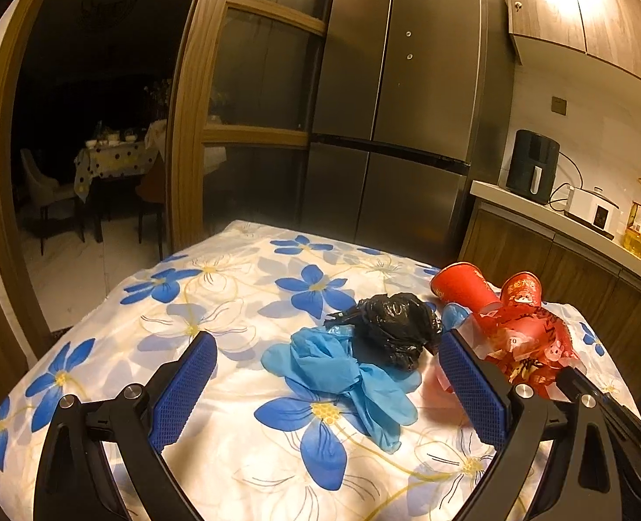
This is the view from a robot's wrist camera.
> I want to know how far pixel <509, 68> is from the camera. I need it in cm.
Somewhere near 77.7 cm.
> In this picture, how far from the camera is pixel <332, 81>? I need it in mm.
Roughly 968 mm.
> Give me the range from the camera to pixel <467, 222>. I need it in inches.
Looks like 34.1 in.
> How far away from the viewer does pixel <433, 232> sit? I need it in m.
0.829 m or so.
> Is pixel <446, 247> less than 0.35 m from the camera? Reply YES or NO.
NO.
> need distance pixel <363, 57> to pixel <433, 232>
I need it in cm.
Best guess: 72.8 cm.
